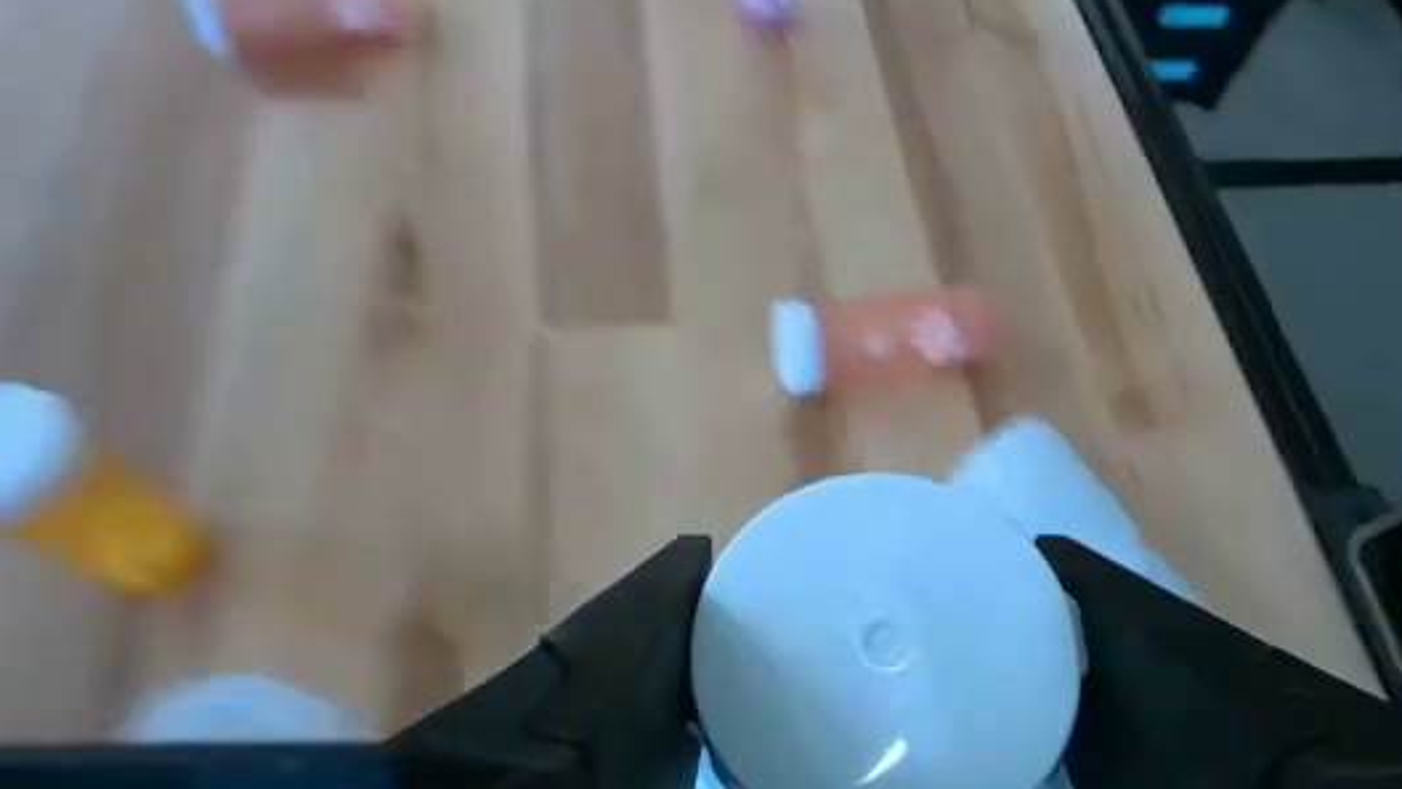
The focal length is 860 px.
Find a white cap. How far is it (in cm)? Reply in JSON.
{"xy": [17, 421], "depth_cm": 16.4}
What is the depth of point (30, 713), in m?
0.194
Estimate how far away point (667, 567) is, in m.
0.093
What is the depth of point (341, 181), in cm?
27.8
